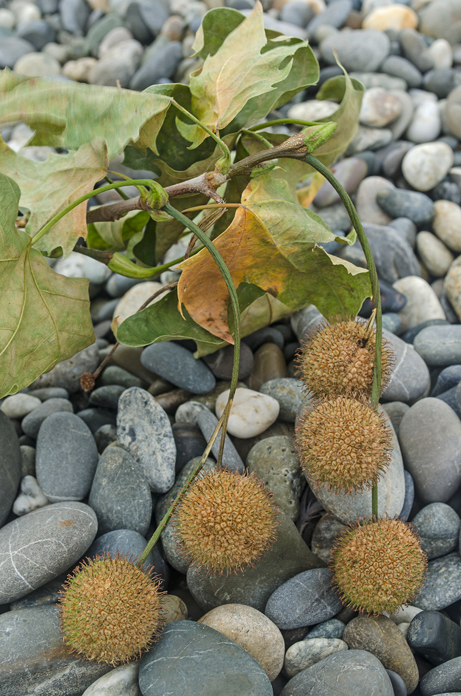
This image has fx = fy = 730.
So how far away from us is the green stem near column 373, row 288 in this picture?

22.2cm

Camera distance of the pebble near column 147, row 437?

26.0cm

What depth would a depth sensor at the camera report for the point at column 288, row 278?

24.4cm

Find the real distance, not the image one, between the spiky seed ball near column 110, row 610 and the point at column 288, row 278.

11.7cm

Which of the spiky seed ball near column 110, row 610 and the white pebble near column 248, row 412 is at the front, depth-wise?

the spiky seed ball

